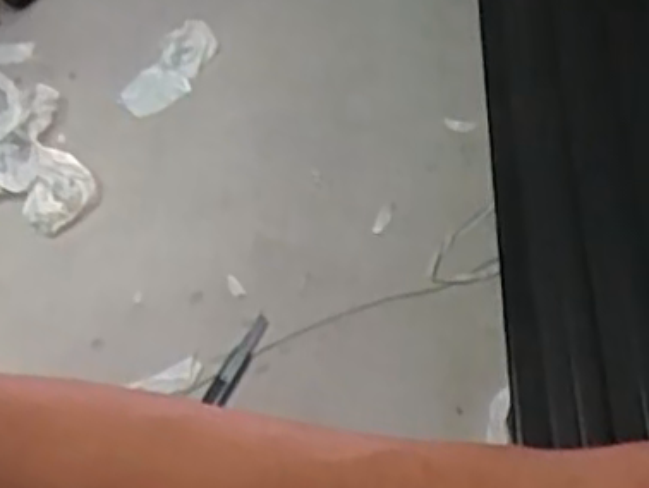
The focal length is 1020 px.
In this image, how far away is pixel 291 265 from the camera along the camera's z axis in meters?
1.04

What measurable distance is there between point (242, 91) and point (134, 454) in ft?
2.66

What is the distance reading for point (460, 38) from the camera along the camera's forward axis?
1169mm

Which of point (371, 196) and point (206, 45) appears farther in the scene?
point (206, 45)

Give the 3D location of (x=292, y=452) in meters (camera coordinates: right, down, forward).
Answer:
(-0.013, 0.087, 0.431)

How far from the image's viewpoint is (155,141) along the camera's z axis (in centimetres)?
110.8

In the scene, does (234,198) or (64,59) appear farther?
(64,59)

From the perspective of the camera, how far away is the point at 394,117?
1.15m

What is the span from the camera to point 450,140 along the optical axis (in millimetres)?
1112

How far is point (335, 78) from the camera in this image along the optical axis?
4.027 ft

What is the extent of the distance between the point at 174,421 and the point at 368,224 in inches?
24.84

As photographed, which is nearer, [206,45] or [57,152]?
[57,152]

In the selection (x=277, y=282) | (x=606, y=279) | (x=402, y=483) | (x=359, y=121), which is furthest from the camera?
(x=359, y=121)

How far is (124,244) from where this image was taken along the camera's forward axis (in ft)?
3.42

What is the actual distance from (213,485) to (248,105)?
2.585 feet

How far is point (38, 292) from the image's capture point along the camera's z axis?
1041mm

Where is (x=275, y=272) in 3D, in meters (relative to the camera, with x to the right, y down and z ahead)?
(-0.049, 0.028, 1.034)

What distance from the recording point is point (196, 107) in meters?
1.15

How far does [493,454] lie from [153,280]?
638mm

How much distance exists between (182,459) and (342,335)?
57.2 cm

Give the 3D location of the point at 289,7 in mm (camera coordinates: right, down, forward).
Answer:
(-45, -302, 1297)

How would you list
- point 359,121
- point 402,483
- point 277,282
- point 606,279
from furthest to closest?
point 359,121
point 277,282
point 606,279
point 402,483

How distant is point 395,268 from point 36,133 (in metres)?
0.42
